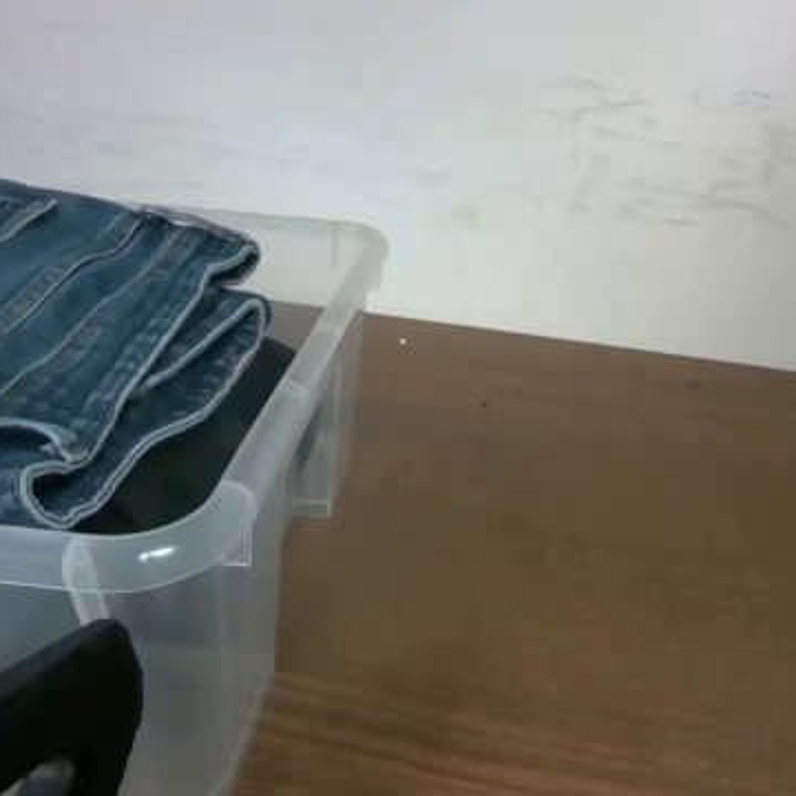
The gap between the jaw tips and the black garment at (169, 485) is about 193 mm.
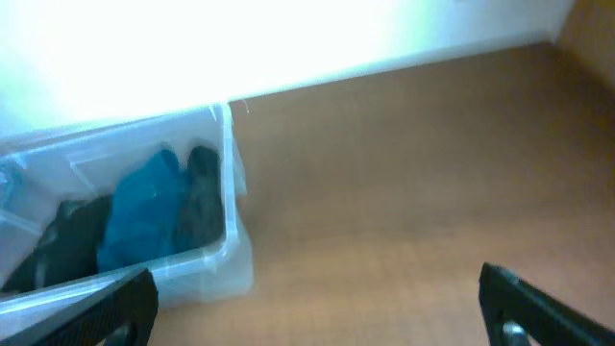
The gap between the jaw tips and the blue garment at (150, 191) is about 441 mm.
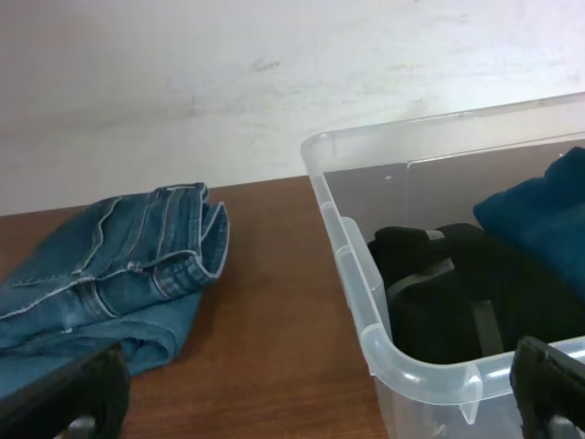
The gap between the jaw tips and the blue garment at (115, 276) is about 282 mm.
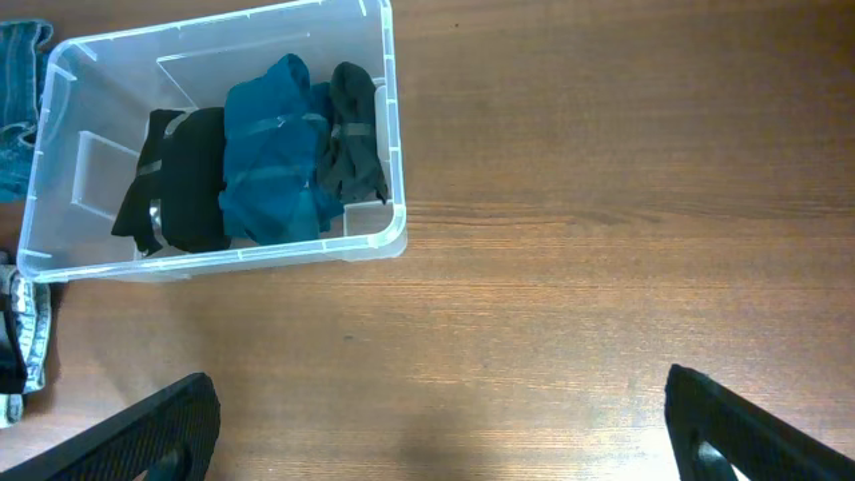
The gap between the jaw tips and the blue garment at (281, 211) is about 425 mm.
